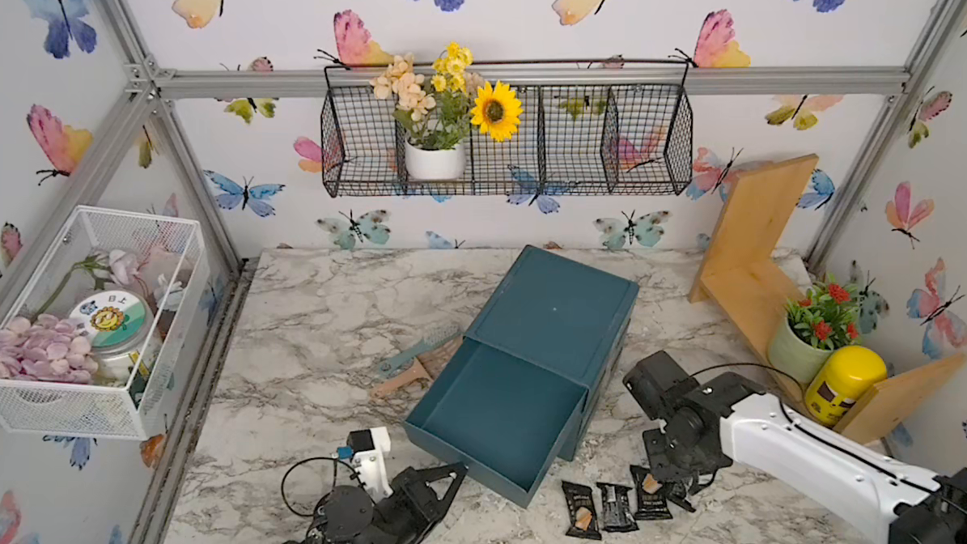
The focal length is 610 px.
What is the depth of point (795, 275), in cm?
120.4
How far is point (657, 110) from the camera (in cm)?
96.7
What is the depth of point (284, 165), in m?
1.098
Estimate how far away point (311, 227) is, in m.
1.211
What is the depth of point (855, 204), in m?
1.121
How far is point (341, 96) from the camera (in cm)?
95.1
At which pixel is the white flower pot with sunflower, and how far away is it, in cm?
(447, 99), 87.5 cm
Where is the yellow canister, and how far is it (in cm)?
(849, 373), 84.2 cm
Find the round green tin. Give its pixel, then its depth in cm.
(117, 320), 66.6 cm
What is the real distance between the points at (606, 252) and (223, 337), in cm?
76.6
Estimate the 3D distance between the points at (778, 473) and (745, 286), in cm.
60.5
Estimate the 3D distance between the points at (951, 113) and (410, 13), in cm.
81.7
